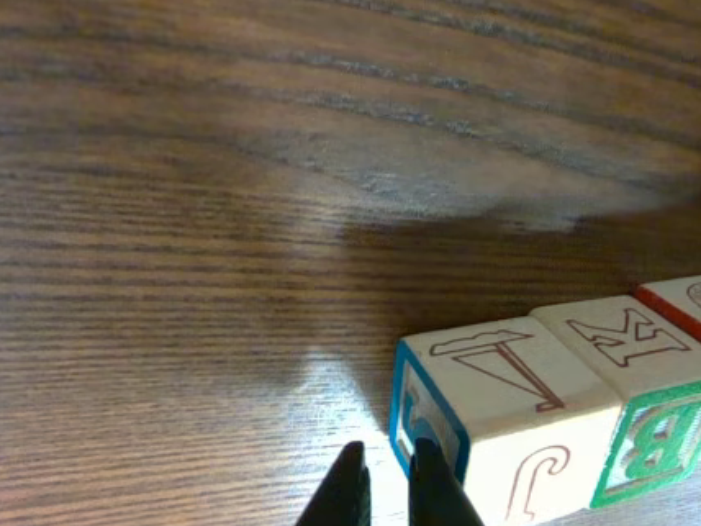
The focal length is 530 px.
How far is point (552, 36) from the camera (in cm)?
8.9
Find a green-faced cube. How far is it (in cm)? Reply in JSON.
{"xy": [667, 376], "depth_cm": 9.9}
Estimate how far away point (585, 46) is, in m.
0.092
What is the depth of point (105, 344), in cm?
8.5
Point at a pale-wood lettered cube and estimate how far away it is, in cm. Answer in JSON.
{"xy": [500, 395], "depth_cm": 9.1}
